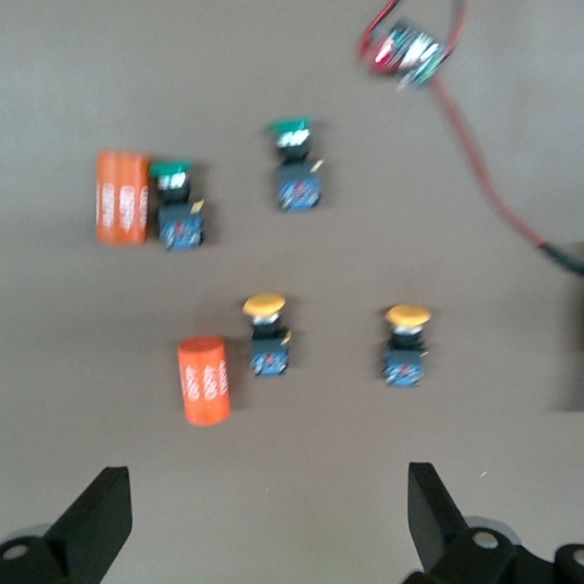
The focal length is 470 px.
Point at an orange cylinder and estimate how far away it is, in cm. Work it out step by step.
Position in the image: (202, 353)
Edge pixels: (200, 338), (207, 425)
Span in pixels = sqrt((207 - 200)**2 + (425 - 338)**2) = 87 px
Real span ~ 8.8 cm
Depth = focal length * real span / span in pixels = 470 * 8.8 / 87 = 47.5 cm
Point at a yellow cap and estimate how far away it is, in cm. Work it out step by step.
Position in the image: (262, 304)
Edge pixels: (245, 305), (284, 305)
Span in pixels = 284 - 245 = 39 px
Real span ~ 3.8 cm
Depth = focal length * real span / span in pixels = 470 * 3.8 / 39 = 45.8 cm
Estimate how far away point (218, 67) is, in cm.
41.6
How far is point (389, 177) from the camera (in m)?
0.440
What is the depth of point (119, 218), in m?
0.423
